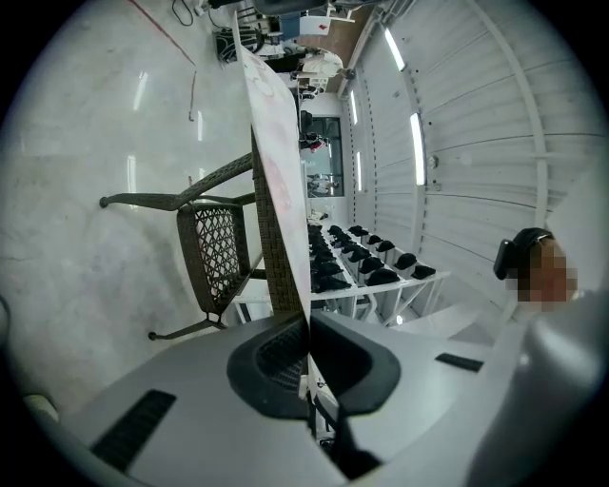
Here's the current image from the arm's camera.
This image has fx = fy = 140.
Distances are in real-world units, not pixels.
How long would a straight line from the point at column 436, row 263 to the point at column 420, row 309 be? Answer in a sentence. From the point at column 436, row 263 to the point at column 420, row 309 it is 4.4 ft.
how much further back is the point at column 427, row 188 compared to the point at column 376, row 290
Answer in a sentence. From the viewpoint, the point at column 427, row 188 is farther than the point at column 376, row 290 by approximately 3.6 ft.
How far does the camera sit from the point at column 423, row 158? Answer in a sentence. Measured from the camera, the point at column 423, row 158 is 5.6 ft away.
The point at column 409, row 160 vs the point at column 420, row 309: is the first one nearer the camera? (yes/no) No
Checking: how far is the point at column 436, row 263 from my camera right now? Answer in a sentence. The point at column 436, row 263 sits 6.7 ft from the camera.
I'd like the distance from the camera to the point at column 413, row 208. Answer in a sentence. The distance between the lens and the point at column 413, row 208 is 8.5 ft.
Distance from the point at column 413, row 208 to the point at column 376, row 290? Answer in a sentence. The point at column 413, row 208 lies at a distance from the point at column 376, row 290 of about 8.6 ft.
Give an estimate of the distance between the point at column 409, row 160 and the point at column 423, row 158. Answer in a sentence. Measured in 3D, the distance from the point at column 409, row 160 to the point at column 423, row 158 is 3.0 ft.
